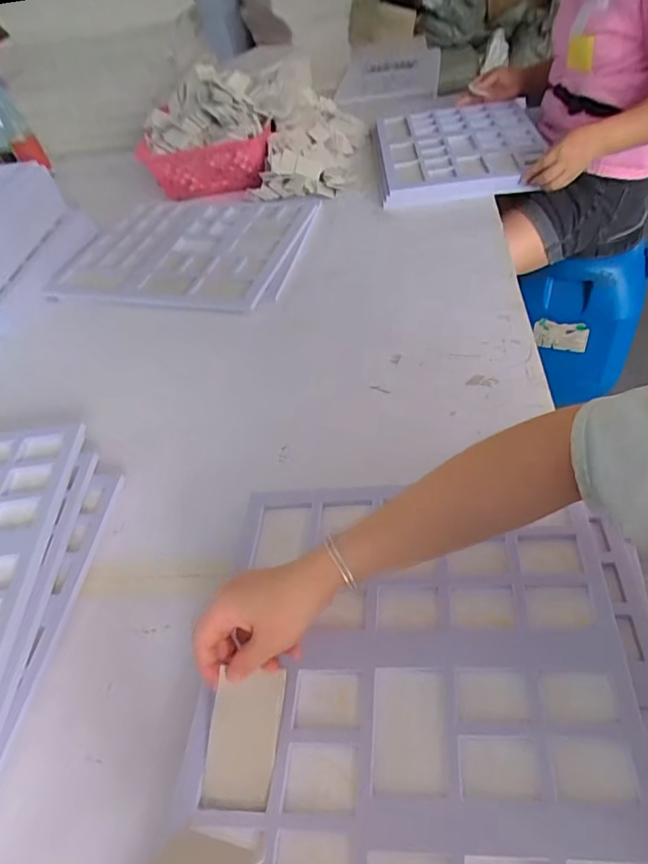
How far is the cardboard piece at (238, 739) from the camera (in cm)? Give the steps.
Opposite edges: (259, 670), (238, 811)
Actual span: about 11.1 cm
Apparent span = sqrt((259 - 238)^2 + (811 - 670)^2) = 143 px
Focal length: about 520 px
Depth = focal length * actual span / apparent span = 520 * 11.1 / 143 = 40.4 cm
